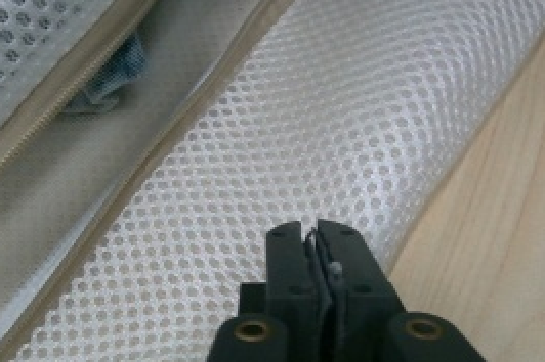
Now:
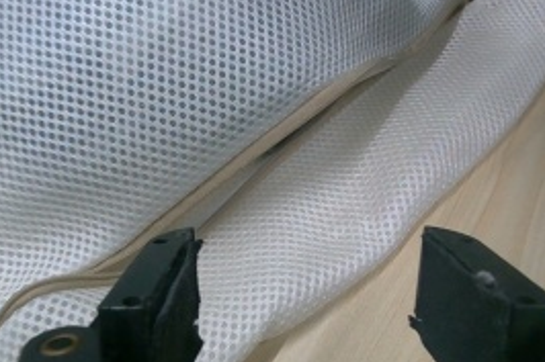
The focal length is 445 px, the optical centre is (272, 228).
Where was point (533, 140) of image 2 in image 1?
out of view
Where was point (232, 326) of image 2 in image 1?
out of view
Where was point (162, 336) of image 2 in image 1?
on the gripper
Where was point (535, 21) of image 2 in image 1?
out of view
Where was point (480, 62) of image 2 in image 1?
out of view
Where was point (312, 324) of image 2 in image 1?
out of view
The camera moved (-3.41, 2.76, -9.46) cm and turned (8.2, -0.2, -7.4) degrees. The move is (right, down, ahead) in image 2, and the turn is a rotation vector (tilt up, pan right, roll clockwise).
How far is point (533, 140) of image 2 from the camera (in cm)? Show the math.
In image 1: out of view, so can't triangulate
Depth ≈ 23.2 cm
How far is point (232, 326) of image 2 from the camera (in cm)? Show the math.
In image 1: out of view, so can't triangulate
Depth ≈ 17.0 cm
